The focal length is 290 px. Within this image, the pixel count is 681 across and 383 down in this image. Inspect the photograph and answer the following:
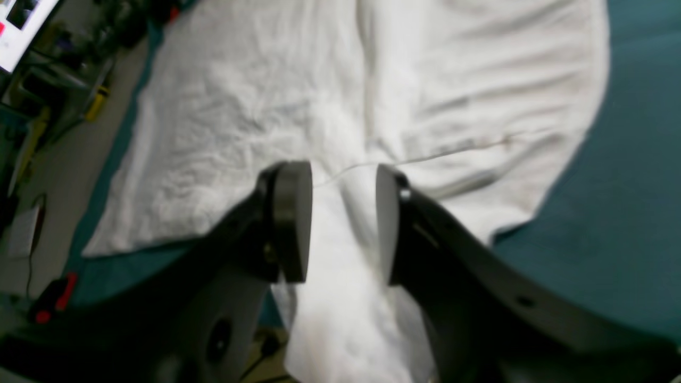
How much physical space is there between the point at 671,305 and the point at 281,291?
0.219m

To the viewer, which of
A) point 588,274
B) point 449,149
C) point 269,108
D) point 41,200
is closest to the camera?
point 588,274

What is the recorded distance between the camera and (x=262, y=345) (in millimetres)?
224

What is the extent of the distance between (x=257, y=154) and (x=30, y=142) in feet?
3.821

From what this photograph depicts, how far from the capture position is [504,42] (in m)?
0.211

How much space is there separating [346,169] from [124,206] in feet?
1.325

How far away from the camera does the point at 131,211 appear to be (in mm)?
438

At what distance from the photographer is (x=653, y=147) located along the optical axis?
150 mm

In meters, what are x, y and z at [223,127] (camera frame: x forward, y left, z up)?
(0.382, 0.154, 0.084)

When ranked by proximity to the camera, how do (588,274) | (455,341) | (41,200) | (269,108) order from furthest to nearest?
(41,200) > (269,108) > (588,274) > (455,341)

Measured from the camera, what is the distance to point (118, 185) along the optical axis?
494 millimetres

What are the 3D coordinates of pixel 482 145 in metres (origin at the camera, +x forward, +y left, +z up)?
(0.192, -0.093, 0.030)

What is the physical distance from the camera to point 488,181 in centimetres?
18.2

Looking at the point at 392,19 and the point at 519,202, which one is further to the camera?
the point at 392,19

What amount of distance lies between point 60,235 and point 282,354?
0.645 metres

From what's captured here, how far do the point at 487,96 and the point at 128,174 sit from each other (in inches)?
21.23

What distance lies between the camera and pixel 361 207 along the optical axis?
0.219m

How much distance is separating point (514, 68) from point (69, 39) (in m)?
1.387

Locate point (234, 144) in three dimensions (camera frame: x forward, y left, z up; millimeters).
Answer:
(355, 129, 58)

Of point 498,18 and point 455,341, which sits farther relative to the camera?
point 498,18

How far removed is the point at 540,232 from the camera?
6.39 inches

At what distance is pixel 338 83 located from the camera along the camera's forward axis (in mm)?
293

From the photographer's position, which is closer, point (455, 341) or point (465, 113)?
point (455, 341)
